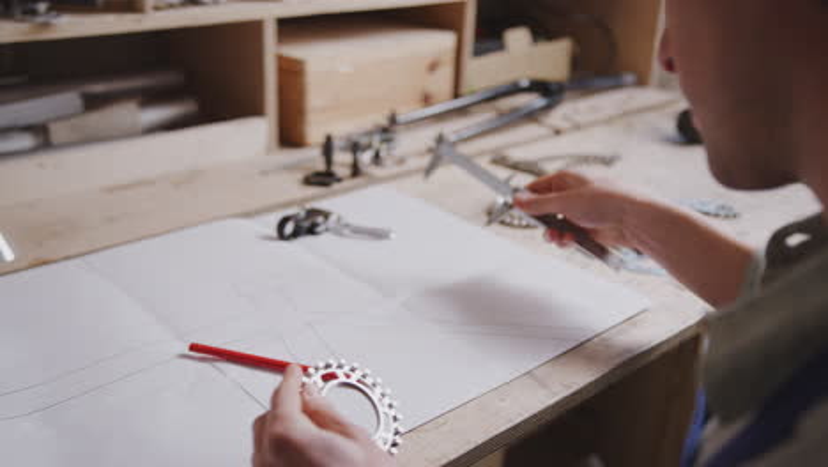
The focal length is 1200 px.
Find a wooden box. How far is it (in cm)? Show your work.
Location: (358, 73)
Opposite edges: (280, 89), (455, 53)
Apparent size = sqrt((455 - 280)^2 + (89 - 53)^2) = 179 px
True size: about 24.2 cm
Distance from the camera = focal length * true size / apparent size = 1200 * 24.2 / 179 = 162.2 cm
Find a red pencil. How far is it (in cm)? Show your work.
Location: (243, 358)
Opposite edges: (190, 347), (306, 370)
Apparent size = sqrt((306 - 190)^2 + (370 - 347)^2) = 118 px
True size: about 10.6 cm
Distance from the camera = focal length * true size / apparent size = 1200 * 10.6 / 118 = 107.8 cm
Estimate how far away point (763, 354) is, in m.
0.851
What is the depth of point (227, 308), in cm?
114.7
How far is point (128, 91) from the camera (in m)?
1.533
